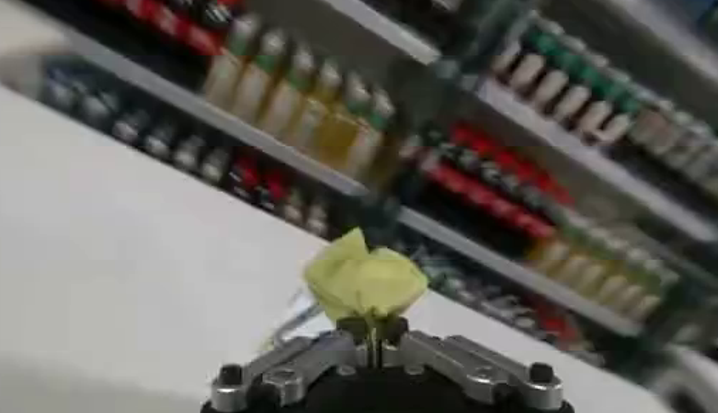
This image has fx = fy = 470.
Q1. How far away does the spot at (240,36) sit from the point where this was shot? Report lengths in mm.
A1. 1020

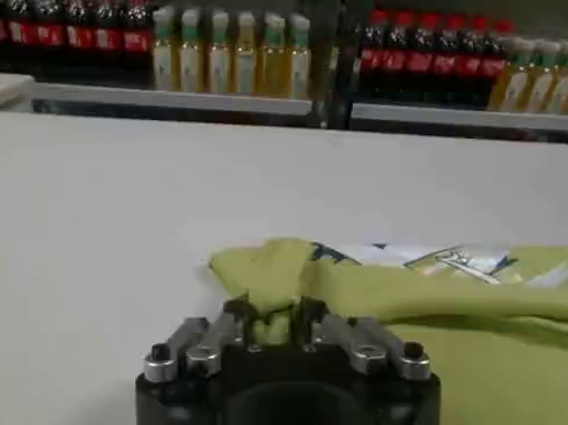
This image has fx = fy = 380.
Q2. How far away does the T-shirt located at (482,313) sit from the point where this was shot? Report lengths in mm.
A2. 239

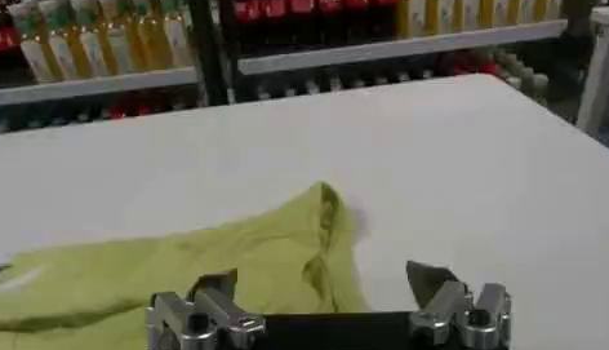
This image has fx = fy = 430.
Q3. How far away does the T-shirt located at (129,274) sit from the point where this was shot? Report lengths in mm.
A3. 353

